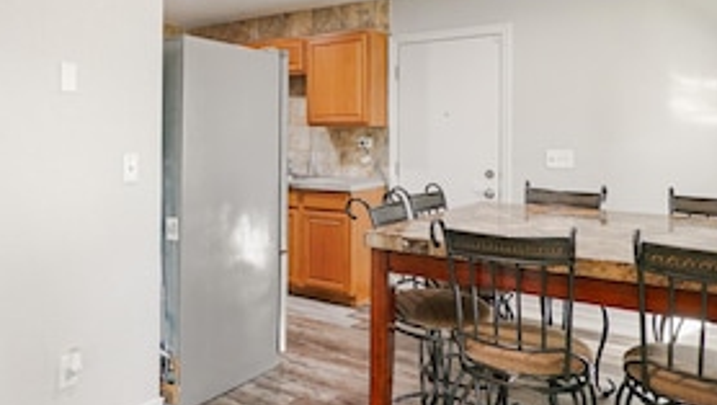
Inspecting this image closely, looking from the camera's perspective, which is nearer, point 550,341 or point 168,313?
point 550,341

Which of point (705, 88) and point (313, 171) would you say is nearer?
point (705, 88)

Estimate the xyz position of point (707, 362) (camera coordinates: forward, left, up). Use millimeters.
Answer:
(2068, -1021, -465)

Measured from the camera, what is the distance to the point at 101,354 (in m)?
2.42

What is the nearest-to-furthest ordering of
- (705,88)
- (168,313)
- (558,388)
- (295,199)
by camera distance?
(558,388), (168,313), (705,88), (295,199)

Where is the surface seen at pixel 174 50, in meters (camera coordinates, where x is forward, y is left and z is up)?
(2.69, 0.90, 0.73)

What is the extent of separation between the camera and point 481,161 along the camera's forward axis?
15.8 feet

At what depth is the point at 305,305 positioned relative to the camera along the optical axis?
189 inches

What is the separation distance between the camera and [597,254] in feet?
6.72

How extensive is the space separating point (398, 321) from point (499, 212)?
0.88m

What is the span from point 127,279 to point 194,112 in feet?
2.74

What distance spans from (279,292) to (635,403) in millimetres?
1906

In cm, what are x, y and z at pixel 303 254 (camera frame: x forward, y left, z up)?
(497, 51, -40)

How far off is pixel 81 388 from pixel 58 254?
1.86ft

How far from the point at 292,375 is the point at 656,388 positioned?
1.96 metres

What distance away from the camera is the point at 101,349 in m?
2.42

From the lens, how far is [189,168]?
2.77 meters

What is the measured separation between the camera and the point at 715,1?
13.1 ft

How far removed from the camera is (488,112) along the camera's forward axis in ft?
15.6

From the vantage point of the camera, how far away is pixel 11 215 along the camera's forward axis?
2.00m

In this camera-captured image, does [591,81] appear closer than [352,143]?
Yes

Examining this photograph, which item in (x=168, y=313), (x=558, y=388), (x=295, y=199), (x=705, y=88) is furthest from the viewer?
(x=295, y=199)

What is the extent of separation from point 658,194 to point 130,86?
3.48 m
